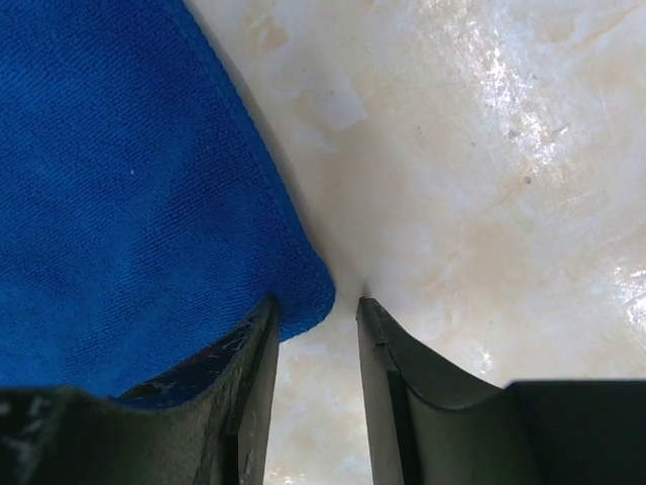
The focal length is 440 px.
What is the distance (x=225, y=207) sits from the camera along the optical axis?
0.138m

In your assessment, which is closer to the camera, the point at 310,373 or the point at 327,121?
the point at 327,121

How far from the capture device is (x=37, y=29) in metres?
0.121

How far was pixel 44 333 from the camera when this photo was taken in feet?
0.542

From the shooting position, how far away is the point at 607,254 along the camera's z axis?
0.444 ft

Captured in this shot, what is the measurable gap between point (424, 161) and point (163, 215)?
0.274 feet

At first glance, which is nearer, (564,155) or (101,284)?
(564,155)

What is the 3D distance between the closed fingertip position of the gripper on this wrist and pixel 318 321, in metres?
0.007

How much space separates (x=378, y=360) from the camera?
0.093 m

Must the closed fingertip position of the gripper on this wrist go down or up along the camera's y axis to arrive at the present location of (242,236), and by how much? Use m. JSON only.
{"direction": "up", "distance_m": 0.023}

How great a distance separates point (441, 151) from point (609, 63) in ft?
0.158

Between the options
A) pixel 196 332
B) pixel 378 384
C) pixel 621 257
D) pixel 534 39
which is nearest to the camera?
pixel 378 384

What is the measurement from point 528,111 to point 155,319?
0.456 feet

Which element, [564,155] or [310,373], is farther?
[310,373]

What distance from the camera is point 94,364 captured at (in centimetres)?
17.0

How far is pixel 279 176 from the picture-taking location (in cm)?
13.4

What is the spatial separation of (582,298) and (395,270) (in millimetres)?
64

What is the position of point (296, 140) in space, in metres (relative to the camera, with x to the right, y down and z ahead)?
(-0.008, -0.030, 0.130)

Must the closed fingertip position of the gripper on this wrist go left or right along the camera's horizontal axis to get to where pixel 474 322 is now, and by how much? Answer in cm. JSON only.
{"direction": "right", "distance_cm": 5.4}

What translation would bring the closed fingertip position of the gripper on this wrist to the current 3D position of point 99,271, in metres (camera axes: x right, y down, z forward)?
(-0.076, -0.012, 0.002)

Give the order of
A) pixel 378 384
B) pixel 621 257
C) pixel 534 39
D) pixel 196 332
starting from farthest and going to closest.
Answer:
pixel 196 332
pixel 621 257
pixel 534 39
pixel 378 384

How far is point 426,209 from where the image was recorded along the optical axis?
0.135m

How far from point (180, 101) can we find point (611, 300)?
0.494 ft

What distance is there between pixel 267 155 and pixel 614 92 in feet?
0.322

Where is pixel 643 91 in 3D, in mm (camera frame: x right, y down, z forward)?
(87, -41, 115)

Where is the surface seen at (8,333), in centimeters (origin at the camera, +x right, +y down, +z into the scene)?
(-12.0, 3.5, 16.7)

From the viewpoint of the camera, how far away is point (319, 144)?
0.425 feet
